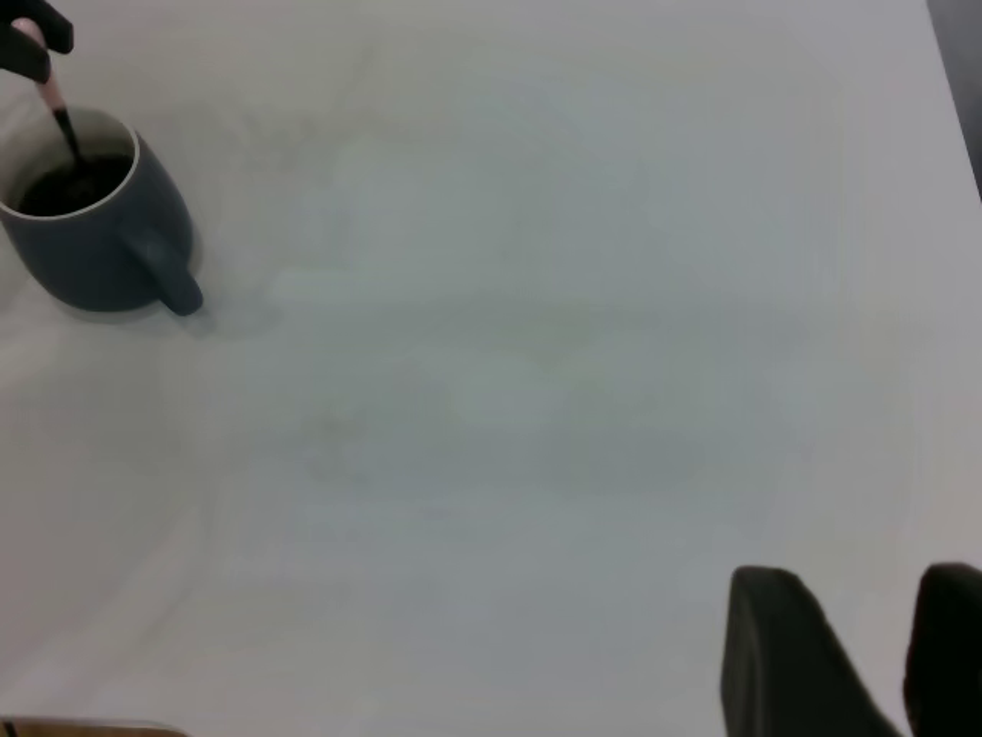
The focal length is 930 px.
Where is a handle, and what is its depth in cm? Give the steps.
Location: (181, 298)
Endpoints: (139, 230), (192, 312)
Apparent size = √((192 − 139)² + (312 − 230)²) = 98 px
Actual size ≈ 5.6 cm
Distance from the camera = focal length × actual size ÷ apparent size = 930 × 5.6 ÷ 98 = 53.1 cm
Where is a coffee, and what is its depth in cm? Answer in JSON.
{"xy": [66, 191], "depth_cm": 53.1}
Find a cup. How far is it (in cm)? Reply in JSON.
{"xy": [117, 254], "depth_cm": 51.2}
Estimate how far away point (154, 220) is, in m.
0.52
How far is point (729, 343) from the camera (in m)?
0.55
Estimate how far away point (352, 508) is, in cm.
49.6
